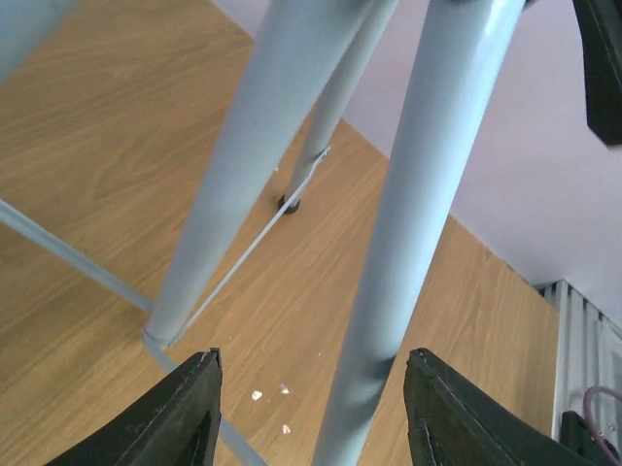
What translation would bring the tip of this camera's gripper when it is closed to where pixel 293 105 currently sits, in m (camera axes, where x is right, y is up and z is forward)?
(-0.005, 0.068, 0.001)

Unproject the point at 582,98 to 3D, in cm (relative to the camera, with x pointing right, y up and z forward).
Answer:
(29.8, 15.1, 41.2)

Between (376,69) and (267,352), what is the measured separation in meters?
0.386

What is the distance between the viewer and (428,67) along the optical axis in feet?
0.209

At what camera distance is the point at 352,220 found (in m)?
0.411

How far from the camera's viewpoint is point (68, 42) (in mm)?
356

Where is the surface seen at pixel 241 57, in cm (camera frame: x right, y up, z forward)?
(-8.5, 22.4, 47.2)

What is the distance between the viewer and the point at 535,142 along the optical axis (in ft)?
1.507

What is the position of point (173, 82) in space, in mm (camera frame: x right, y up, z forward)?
(-142, 161, 394)

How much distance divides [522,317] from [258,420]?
1.179 ft

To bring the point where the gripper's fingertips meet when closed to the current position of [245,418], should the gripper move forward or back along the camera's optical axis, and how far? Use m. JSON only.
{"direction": "forward", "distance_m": 0.163}

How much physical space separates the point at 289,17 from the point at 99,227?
0.252 m

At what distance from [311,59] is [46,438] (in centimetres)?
24.1

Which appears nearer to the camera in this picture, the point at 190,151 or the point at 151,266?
the point at 151,266

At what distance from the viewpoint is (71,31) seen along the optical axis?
1.197 feet

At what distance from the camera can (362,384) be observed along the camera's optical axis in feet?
0.295

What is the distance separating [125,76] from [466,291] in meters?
0.429

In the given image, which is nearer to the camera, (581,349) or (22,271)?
(22,271)

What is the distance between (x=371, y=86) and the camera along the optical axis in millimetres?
508

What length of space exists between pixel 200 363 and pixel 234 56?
461mm

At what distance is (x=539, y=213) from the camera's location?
50.8 cm

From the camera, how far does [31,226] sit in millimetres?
252

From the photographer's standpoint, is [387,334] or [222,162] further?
[222,162]

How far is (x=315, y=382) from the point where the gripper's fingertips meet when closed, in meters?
0.216

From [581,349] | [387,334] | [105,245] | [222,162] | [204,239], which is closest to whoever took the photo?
[387,334]

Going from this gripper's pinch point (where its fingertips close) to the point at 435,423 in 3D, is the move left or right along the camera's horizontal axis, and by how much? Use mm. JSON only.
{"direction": "right", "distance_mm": 26}

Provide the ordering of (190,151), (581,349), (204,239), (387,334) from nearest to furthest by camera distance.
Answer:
(387,334)
(204,239)
(190,151)
(581,349)
